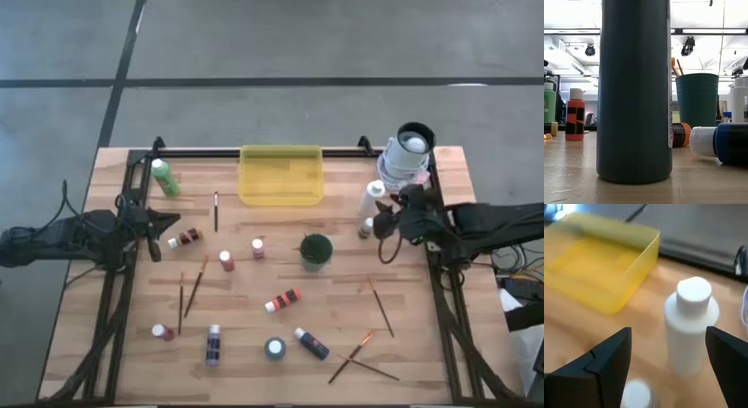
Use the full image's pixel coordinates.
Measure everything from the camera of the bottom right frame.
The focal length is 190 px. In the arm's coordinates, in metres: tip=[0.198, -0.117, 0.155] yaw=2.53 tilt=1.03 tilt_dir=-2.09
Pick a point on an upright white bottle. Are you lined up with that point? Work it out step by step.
Upright white bottle: at (691, 325)
Spot straight below the gripper: (682, 397)
Gap right in the picture ≈ 0.013 m
Gap up in the picture ≈ 0.026 m
Picture right, in the arm's axes = (cos(yaw), sin(yaw)) = (cos(2.53), sin(2.53)) = (-0.819, 0.574)
Picture up, in the arm's axes = (-sin(yaw), cos(yaw)) = (-0.574, -0.819)
Move = gap right · picture right + gap up · picture up = 0.013 · (-0.819, 0.574) + 0.026 · (-0.574, -0.819) = (-0.026, -0.014) m
New position = tip + move = (0.198, -0.117) + (-0.026, -0.014) = (0.172, -0.131) m
Length of the move = √((-0.026)² + (-0.014)²) = 0.030 m
Lined up (within 0.02 m)? 0.030 ≥ 0.02, so no
